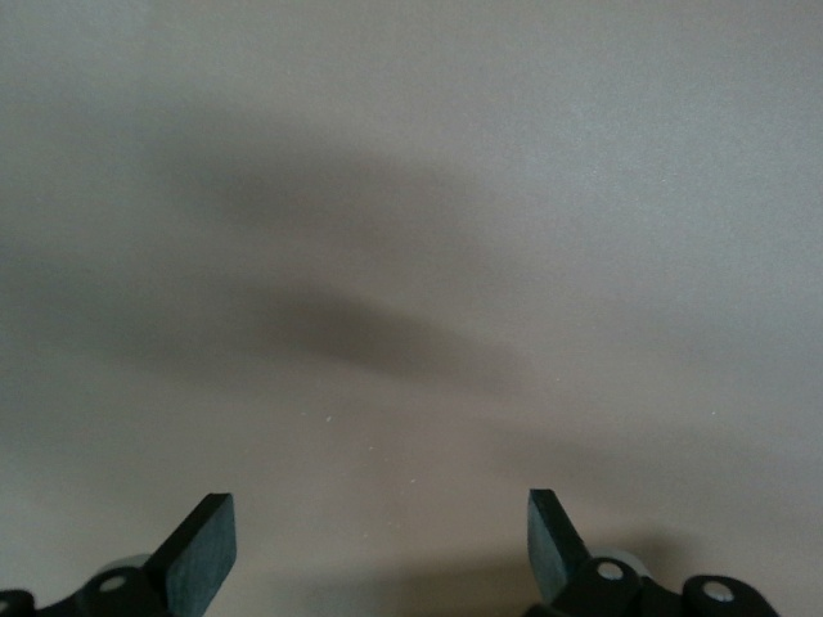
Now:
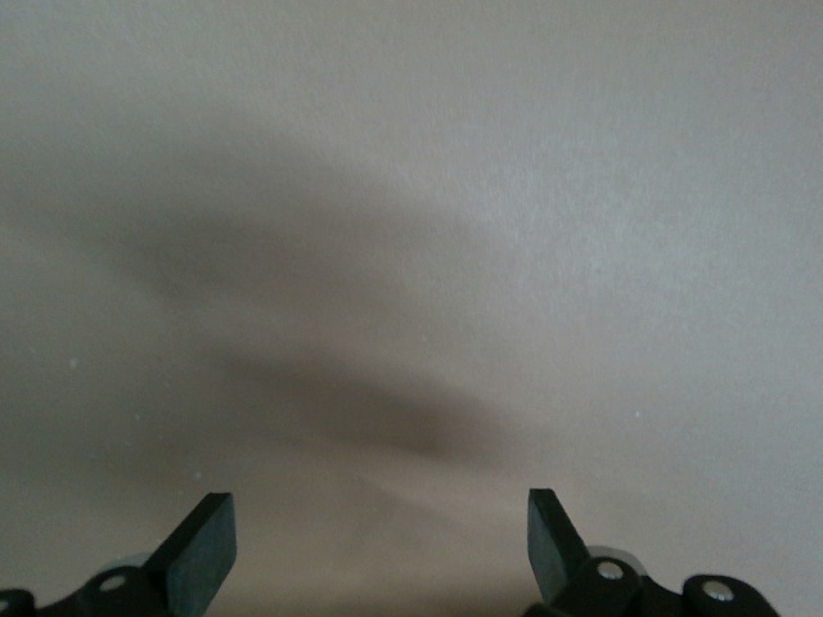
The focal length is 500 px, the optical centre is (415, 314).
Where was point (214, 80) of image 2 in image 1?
[405, 233]
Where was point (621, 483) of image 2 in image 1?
[706, 459]
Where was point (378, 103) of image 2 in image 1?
[516, 233]
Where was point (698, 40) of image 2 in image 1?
[739, 159]
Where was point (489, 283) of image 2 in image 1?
[600, 338]
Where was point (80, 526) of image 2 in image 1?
[337, 517]
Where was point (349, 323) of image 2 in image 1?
[506, 374]
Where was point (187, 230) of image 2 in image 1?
[394, 328]
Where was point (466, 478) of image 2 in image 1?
[594, 465]
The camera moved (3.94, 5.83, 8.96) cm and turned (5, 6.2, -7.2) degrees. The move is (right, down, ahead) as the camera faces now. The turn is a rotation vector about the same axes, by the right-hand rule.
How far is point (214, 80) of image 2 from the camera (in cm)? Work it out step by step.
Same point in image 1: (405, 233)
Lens distortion: small
With the camera's turn undone = (405, 233) rotated by (-5, -6.2, 7.2) degrees = (359, 273)
Shift in y = 273 - 80 = 193 px
Pixels from centre = 273 - 314 = -41 px
Depth = (focal length × move down - pixels from centre × move ahead) / shift = (500 × 5.83 - (-41) × 8.96) / 193 = (2915 - (-367.36)) / 193 = 3282.36 / 193 = 17.0 cm
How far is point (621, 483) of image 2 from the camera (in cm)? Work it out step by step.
Same point in image 1: (706, 459)
Lens distortion: small
With the camera's turn undone = (706, 459) rotated by (-5, -6.2, 7.2) degrees = (623, 530)
Shift in y = 530 - 483 = 47 px
Pixels from centre = 530 - 314 = 216 px
Depth = (focal length × move down - pixels from centre × move ahead) / shift = (500 × 5.83 - 216 × 8.96) / 47 = (2915 - 1935.36) / 47 = 979.64 / 47 = 20.8 cm
